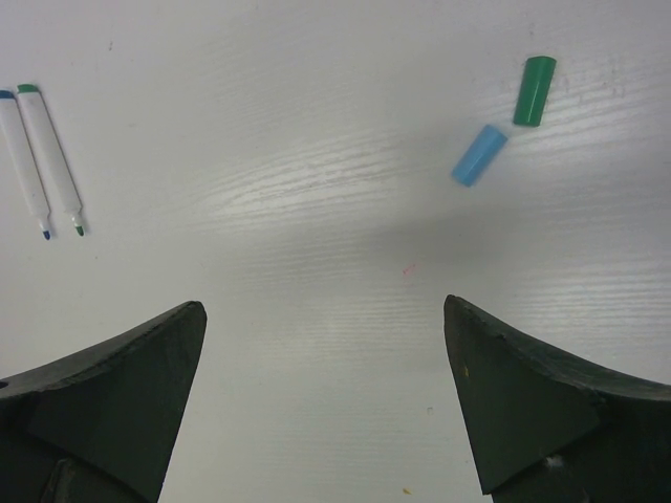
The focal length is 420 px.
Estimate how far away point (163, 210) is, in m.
0.283
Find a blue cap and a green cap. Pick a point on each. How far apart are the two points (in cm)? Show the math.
Blue cap: pixel (490, 140), depth ~ 20.1 cm
Green cap: pixel (539, 68), depth ~ 18.5 cm
Difference across the image ~ 3.3 cm
Depth difference = 20.1 - 18.5 = 1.6 cm
Distance = sqrt(difference across the image**2 + depth difference**2) = sqrt(3.3**2 + 1.6**2) = 3.7 cm
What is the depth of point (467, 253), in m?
0.222
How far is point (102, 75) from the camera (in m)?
0.274
